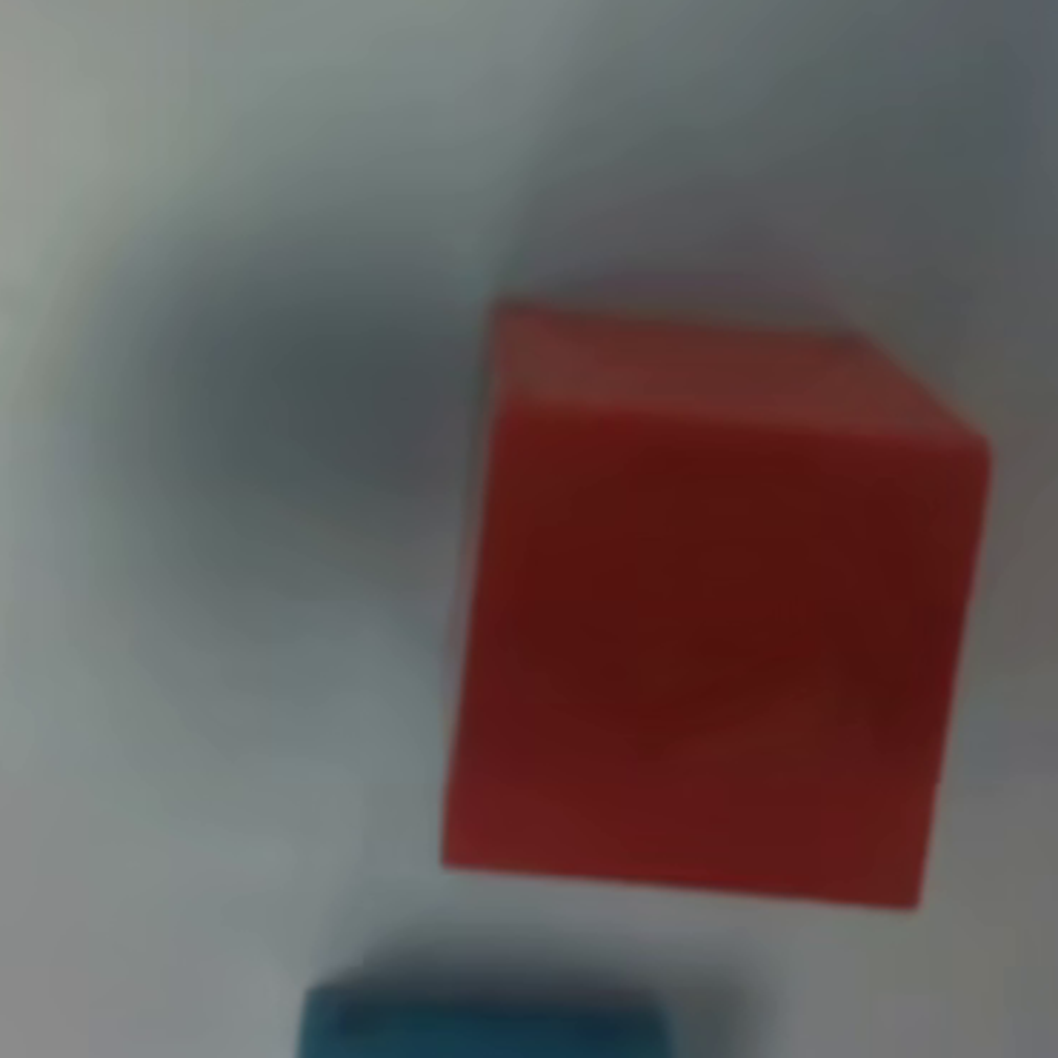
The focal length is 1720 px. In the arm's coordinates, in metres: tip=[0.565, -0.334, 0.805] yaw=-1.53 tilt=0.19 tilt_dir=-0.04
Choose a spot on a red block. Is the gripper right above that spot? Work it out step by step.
Red block: pixel (713, 601)
Spot straight below the gripper: (508, 763)
Gap right in the picture: about 0.016 m
Gap up in the picture: about 0.012 m
Picture right, in the arm's axes = (cos(yaw), sin(yaw)) = (cos(-1.53), sin(-1.53)) = (0.041, -0.999)
Picture up, in the arm's axes = (-sin(yaw), cos(yaw)) = (0.999, 0.041)
Move = gap right * picture right + gap up * picture up = 0.016 * (0.041, -0.999) + 0.012 * (0.999, 0.041) = (0.013, -0.015) m
Target = tip + move = (0.565, -0.334) + (0.013, -0.015) = (0.578, -0.349) m
Distance to move = sqrt(0.013^2 + (-0.015)^2) = 0.01985 m
Lined up (within 0.02 m)? 0.01985 < 0.02, so yes
